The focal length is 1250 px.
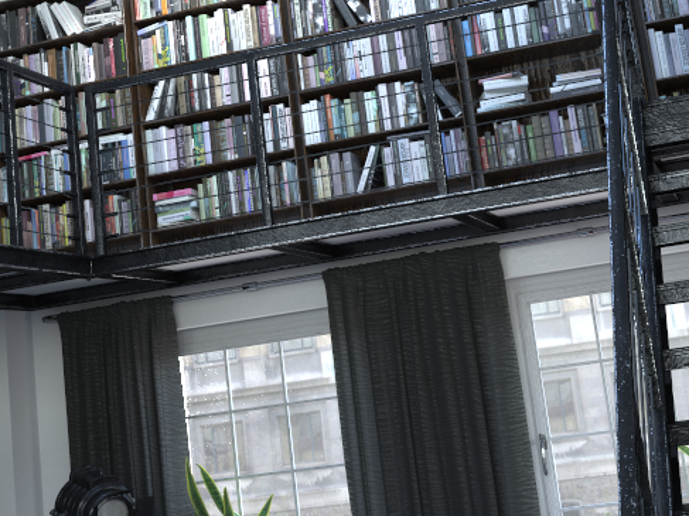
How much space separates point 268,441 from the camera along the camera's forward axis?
683 cm

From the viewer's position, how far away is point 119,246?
7025mm

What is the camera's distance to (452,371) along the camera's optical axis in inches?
247

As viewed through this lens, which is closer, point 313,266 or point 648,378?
point 648,378

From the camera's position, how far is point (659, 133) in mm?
3932

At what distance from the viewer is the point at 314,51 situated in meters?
6.73

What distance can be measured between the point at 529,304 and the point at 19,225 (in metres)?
2.53

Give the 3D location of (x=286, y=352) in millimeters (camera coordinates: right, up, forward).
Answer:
(-305, -499, 6830)

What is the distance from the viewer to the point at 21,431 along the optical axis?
697 cm

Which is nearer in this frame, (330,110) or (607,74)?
(607,74)

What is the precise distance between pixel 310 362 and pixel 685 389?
1.95 meters

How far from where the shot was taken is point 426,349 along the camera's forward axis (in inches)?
250

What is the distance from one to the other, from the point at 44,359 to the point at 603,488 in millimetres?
3110

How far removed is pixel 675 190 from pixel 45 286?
3.94 metres

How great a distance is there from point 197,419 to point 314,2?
7.67 ft

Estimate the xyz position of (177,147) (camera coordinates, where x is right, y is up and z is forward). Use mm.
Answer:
(-881, 586, 6679)

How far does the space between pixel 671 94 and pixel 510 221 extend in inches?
40.3

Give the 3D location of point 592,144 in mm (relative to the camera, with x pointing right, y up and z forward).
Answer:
(1188, 539, 5940)

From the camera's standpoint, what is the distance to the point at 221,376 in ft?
22.8

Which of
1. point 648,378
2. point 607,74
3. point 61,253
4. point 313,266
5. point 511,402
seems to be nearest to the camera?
point 648,378

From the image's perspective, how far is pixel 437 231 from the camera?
6.39 meters

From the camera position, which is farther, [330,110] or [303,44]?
[330,110]

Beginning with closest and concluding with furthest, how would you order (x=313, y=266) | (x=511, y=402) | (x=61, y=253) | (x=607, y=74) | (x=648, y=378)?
(x=648, y=378)
(x=607, y=74)
(x=61, y=253)
(x=511, y=402)
(x=313, y=266)
